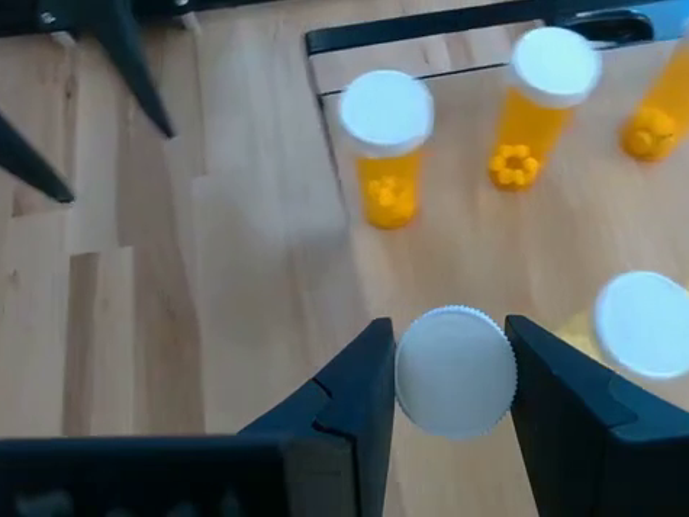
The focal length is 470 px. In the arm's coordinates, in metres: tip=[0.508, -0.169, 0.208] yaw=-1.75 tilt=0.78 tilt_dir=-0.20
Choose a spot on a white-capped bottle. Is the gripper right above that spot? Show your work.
White-capped bottle: at (456, 371)
Spot straight below the gripper: (454, 336)
Offset right in the picture ≈ -0.001 m
Offset up in the picture ≈ -0.010 m
Picture right, in the arm's axes = (cos(yaw), sin(yaw)) = (cos(-1.75), sin(-1.75)) = (-0.178, -0.984)
Picture up, in the arm's axes = (-sin(yaw), cos(yaw)) = (0.984, -0.178)
Move = offset right × picture right + offset up × picture up = -0.001 × (-0.178, -0.984) + (-0.010) × (0.984, -0.178) = (-0.010, 0.003) m
Goal = tip + move = (0.508, -0.169) + (-0.010, 0.003) = (0.498, -0.166) m
Distance to move = √((-0.010)² + 0.003²) = 0.010 m
Lined up (within 0.02 m)? 0.010 < 0.02, so yes
